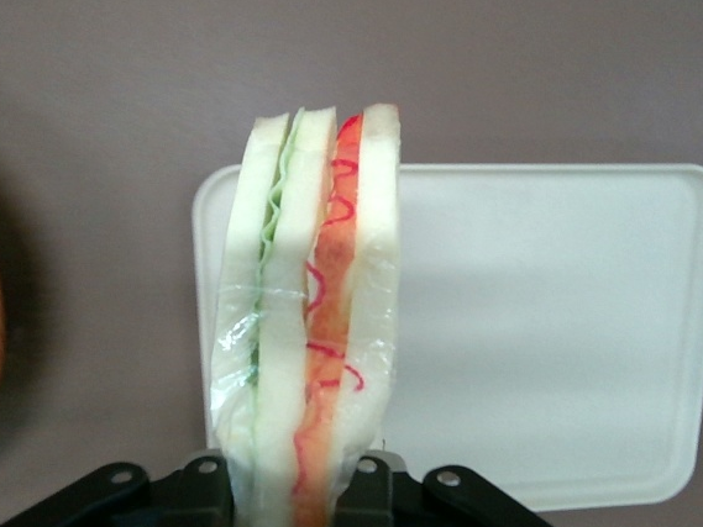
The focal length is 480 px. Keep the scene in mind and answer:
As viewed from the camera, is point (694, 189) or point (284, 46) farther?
point (694, 189)

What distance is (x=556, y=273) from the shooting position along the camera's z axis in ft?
1.162

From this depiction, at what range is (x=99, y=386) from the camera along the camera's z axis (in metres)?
0.328

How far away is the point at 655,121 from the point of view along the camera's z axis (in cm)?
34.7

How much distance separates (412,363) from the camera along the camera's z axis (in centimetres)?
35.1

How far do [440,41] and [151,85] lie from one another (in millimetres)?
191

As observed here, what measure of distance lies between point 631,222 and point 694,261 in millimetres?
61

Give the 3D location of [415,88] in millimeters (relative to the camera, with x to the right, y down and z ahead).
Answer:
(43, -118, 325)

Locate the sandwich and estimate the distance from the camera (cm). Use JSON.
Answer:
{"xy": [307, 331], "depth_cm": 11.8}

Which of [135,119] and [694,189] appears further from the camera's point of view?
[694,189]

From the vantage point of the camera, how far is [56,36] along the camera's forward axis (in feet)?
0.970

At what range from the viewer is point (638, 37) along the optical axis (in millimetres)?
337

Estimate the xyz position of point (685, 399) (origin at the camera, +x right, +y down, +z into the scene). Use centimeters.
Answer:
(26.5, 10.8, 38.2)

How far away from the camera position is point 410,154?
1.087ft

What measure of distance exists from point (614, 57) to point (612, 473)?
1.040ft

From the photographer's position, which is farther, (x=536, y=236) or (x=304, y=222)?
(x=536, y=236)

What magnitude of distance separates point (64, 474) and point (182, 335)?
0.134 metres

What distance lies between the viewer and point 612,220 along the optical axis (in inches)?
13.91
